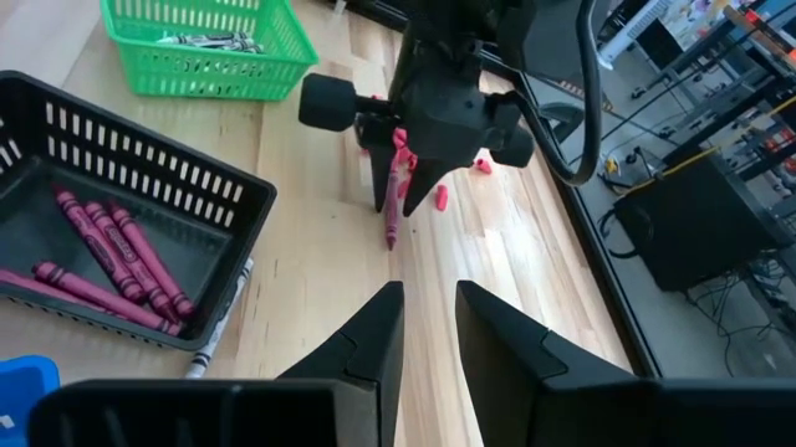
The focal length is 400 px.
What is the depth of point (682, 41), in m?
3.989
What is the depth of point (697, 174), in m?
2.013
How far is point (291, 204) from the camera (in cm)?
32.1
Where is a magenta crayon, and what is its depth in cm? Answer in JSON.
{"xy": [47, 272], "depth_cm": 21.1}
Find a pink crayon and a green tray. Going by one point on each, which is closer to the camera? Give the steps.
Pink crayon: at (120, 215), depth ≈ 24.8 cm
Green tray: at (169, 70), depth ≈ 30.0 cm
Depths: 24.8 < 30.0
Closer to the camera: pink crayon
